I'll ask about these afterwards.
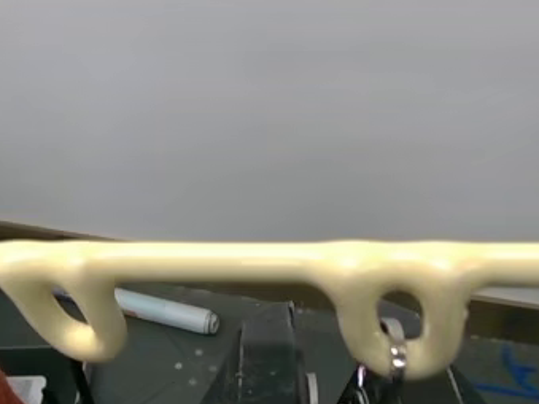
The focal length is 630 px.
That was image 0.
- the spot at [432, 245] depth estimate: 2.7 inches
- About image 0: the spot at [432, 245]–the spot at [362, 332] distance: 0.5 inches
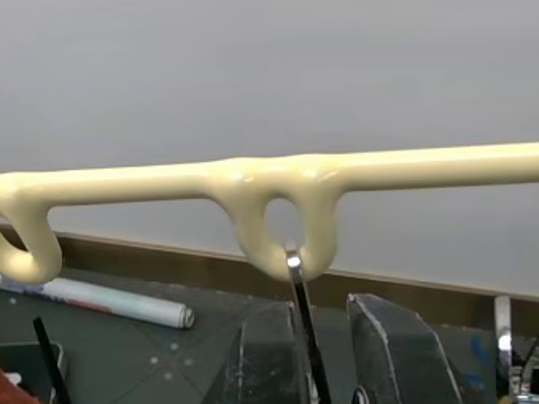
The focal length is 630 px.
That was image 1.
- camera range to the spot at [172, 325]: 44.4 inches
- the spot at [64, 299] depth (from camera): 47.1 inches
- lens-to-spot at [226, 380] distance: 3.0 inches
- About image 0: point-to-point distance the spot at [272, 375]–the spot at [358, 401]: 0.6 inches
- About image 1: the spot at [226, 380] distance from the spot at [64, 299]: 47.2 inches
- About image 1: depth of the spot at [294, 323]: 3.5 inches
